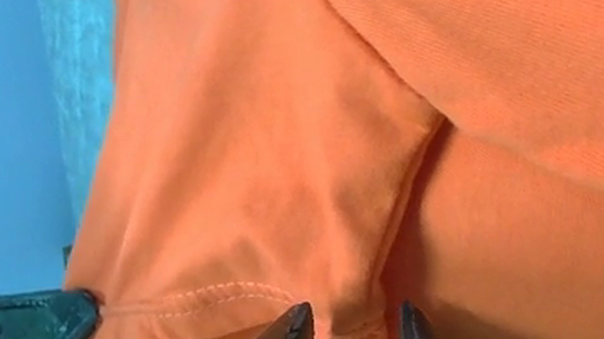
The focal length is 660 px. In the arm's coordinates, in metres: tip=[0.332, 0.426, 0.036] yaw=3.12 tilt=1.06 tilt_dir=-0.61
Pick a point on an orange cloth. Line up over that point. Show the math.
Orange cloth: pixel (562, 93)
Going straight down, the gripper lands at: (362, 319)
Error right in the picture: about 0.046 m
Error up in the picture: about 0.056 m
Picture right, in the arm's axes = (cos(yaw), sin(yaw)) = (cos(3.12), sin(3.12)) = (-1.000, 0.022)
Picture up, in the arm's axes = (-sin(yaw), cos(yaw)) = (-0.022, -1.000)
Move = error right * picture right + error up * picture up = 0.046 * (-1.000, 0.022) + 0.056 * (-0.022, -1.000) = (-0.047, -0.055) m
Goal = tip + move = (0.332, 0.426) + (-0.047, -0.055) = (0.285, 0.371) m
Distance to move = sqrt((-0.047)^2 + (-0.055)^2) = 0.072 m
Lined up already (within 0.02 m)? 0.072 >= 0.02, so no
